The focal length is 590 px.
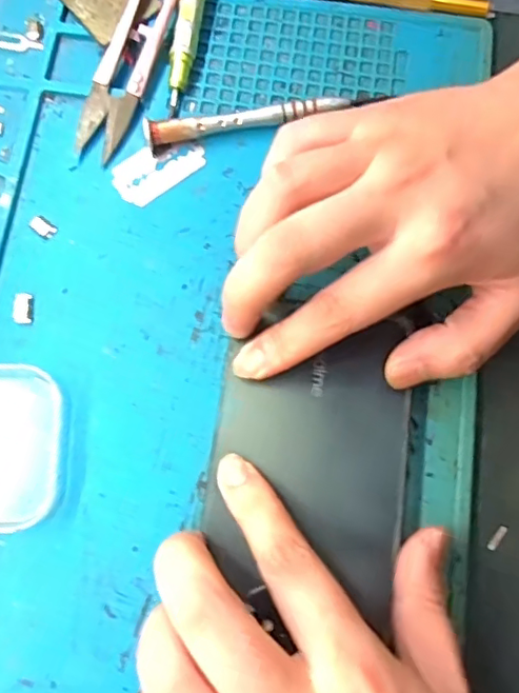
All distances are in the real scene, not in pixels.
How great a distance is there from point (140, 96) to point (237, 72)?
0.048m

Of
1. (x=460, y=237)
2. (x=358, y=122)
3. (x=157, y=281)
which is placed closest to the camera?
(x=460, y=237)

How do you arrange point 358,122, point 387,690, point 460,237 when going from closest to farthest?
point 387,690 → point 460,237 → point 358,122

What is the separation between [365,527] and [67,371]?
0.136m

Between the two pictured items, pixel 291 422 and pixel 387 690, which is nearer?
pixel 387 690

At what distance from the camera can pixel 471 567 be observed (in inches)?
9.03

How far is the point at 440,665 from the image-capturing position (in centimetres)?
19.5

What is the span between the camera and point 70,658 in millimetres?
224

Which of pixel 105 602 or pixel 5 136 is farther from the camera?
pixel 5 136

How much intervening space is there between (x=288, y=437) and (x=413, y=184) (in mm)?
107

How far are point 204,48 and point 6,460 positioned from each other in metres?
0.208

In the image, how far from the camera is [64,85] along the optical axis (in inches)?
10.96

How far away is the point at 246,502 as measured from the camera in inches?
8.43

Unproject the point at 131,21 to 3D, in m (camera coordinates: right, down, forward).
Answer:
(-0.060, -0.153, 0.280)

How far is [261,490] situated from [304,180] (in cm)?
11.1

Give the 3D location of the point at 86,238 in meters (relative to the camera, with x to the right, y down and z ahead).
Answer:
(-0.076, -0.048, 0.264)

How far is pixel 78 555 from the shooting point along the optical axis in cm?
23.1

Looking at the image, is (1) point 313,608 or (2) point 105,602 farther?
(2) point 105,602

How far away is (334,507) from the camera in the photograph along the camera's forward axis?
23.3cm

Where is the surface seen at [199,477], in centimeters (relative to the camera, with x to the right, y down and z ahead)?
(-2.4, 5.3, 23.9)

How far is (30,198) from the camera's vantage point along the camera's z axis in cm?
26.7

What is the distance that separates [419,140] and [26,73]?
0.620 ft

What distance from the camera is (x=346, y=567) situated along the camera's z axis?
0.743 feet
